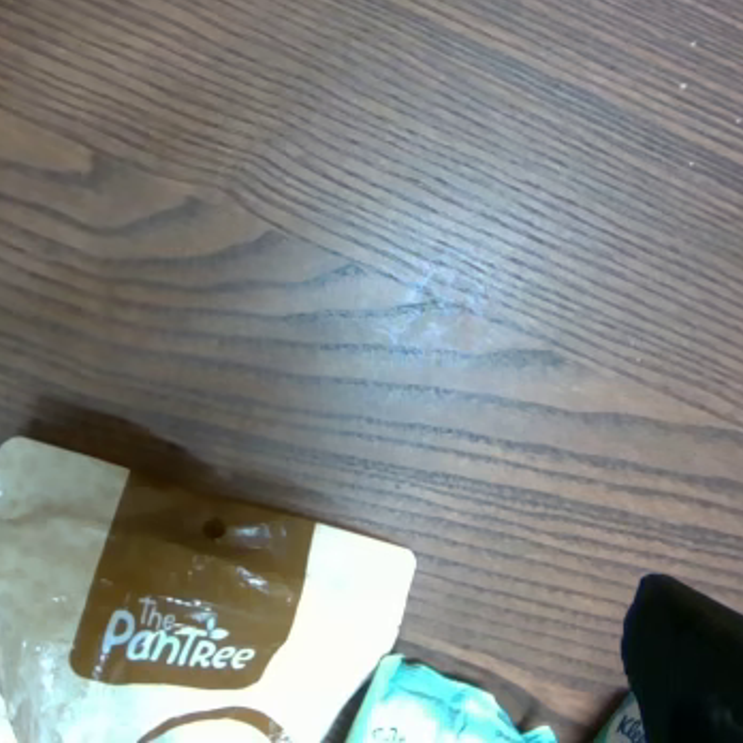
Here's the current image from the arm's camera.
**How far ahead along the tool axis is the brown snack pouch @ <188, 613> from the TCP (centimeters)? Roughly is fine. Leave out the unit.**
10

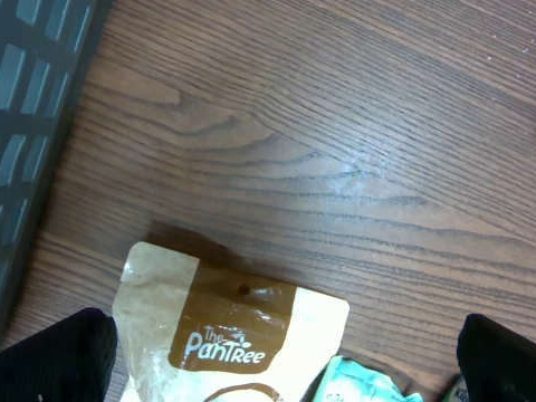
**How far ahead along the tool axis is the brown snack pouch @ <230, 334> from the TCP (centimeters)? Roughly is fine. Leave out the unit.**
10

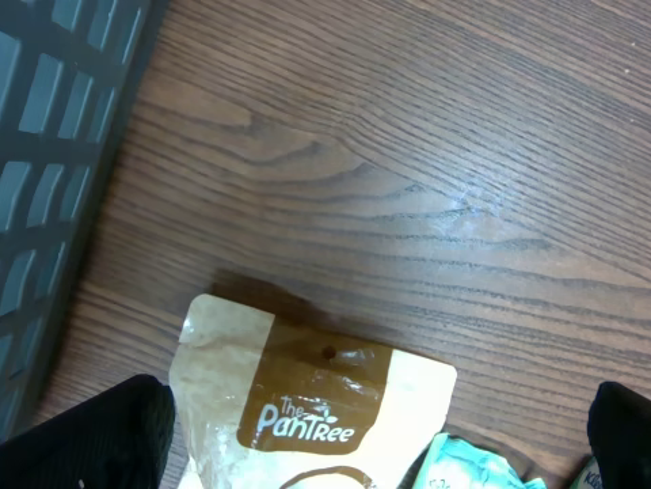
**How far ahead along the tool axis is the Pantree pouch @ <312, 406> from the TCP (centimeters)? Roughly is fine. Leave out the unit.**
10

